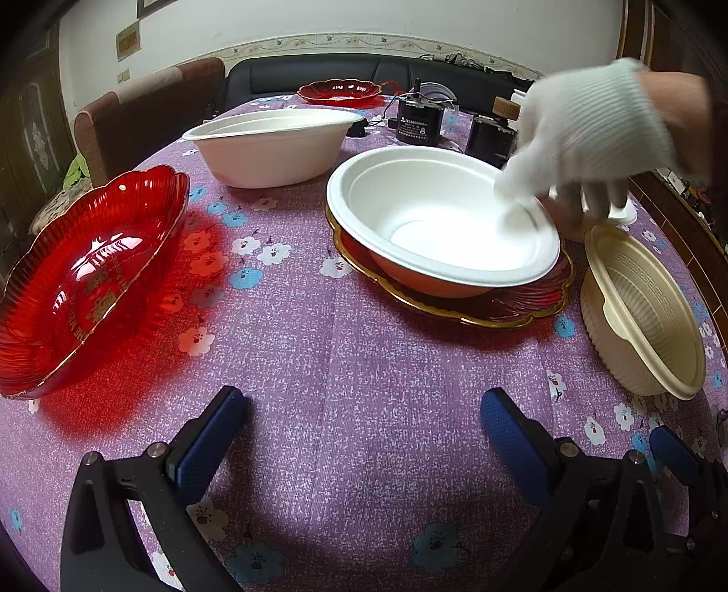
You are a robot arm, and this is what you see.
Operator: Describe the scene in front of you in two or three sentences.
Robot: A table covered with a purple floral cloth holds white and beige bowls along with shiny red dishes with gold rims. A person's hand in a white glove is reaching in from the right, and your gripper jaws are visible at the bottom. Behind the table there is a black sofa against a pale wall, with a brown seat to the left.
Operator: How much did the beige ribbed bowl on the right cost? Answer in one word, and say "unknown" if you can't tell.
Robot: Unknown
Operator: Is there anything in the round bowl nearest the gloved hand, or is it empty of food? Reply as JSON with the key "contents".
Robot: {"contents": "no food"}
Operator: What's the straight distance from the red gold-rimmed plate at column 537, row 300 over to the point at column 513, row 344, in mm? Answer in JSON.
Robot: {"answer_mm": 31}
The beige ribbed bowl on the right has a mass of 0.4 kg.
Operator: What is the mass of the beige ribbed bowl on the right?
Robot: It is 0.4 kg.
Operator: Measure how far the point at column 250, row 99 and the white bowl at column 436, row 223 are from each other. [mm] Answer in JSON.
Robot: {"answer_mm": 1485}
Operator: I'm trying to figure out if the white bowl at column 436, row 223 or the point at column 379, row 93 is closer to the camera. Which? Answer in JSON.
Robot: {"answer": "white bowl at column 436, row 223"}
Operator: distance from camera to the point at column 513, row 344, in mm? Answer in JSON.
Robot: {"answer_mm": 134}
